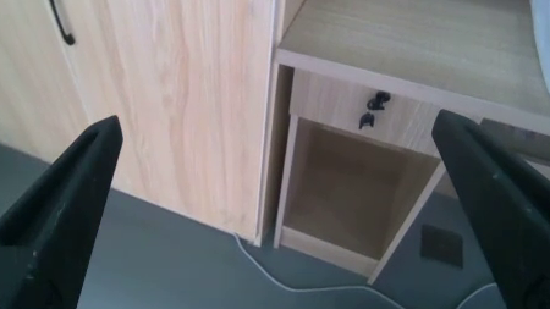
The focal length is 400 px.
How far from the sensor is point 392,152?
1.08m

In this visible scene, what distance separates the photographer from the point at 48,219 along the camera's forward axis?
0.08 metres

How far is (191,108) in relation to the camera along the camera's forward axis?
68.0cm

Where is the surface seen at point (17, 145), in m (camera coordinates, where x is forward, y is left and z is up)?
(0.957, 0.657, 0.021)

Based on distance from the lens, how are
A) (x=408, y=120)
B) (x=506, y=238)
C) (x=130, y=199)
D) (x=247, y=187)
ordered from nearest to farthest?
(x=506, y=238)
(x=408, y=120)
(x=247, y=187)
(x=130, y=199)

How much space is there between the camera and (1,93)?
81.5 cm

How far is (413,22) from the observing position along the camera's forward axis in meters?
0.62

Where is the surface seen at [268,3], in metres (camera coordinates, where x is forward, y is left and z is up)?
(0.511, 0.010, 0.195)

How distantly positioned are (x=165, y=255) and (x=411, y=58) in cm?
68.6

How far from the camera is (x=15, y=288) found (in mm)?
68

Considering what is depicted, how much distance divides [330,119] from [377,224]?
416mm

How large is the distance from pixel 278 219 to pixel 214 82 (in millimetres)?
385

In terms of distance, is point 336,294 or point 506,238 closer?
point 506,238

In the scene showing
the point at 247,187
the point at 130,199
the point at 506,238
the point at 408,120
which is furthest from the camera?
the point at 130,199

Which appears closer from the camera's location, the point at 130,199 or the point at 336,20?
the point at 336,20

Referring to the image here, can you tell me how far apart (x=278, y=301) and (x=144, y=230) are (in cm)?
35.8

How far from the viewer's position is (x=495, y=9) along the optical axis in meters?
0.66

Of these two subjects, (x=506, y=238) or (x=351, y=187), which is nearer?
(x=506, y=238)

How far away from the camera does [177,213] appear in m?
0.99

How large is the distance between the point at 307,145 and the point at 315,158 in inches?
8.45

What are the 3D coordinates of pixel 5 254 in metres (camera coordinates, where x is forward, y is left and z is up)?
(0.073, 0.053, -0.020)

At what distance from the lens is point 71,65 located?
68.7cm

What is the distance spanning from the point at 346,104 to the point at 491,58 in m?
0.21
